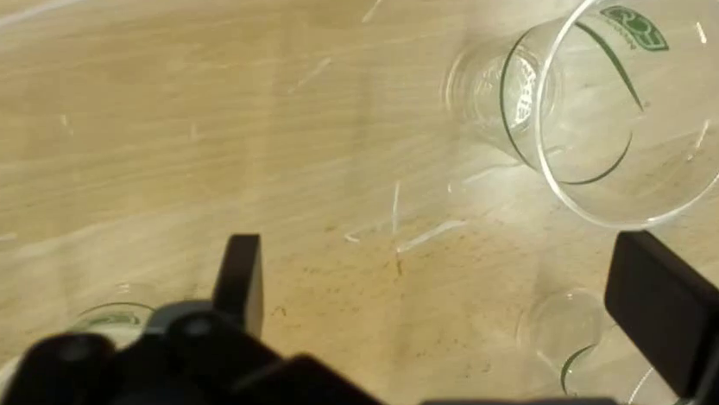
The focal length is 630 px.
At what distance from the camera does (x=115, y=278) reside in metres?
0.294

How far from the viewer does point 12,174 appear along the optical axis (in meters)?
0.277

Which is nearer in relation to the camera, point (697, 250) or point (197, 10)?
point (197, 10)

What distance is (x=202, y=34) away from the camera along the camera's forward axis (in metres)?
0.288

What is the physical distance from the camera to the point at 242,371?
0.095 m

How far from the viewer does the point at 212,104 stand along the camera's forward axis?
29.4 cm

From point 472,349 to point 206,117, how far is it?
0.609ft

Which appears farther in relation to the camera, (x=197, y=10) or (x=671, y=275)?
(x=197, y=10)

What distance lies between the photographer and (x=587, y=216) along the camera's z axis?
346 millimetres

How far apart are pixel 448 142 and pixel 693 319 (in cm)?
20.7

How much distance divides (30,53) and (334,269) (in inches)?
6.66

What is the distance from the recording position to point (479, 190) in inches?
13.04

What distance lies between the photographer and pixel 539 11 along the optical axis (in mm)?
327

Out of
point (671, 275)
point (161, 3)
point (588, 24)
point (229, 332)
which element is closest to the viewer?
point (229, 332)

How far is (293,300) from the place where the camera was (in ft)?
1.036

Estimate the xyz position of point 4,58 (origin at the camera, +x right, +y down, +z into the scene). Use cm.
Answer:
(-15.3, -6.2, 27.0)

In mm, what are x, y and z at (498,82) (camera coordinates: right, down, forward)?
(70, -60, 326)

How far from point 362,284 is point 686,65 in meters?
0.210

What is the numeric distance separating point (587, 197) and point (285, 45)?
0.180 meters

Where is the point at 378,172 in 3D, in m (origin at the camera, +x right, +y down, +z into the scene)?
(0.009, -0.015, 0.317)

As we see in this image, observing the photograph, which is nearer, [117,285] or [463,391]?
[117,285]

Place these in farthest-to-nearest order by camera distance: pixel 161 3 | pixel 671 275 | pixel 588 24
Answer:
pixel 588 24
pixel 161 3
pixel 671 275

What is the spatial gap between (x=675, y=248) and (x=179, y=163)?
10.99 inches
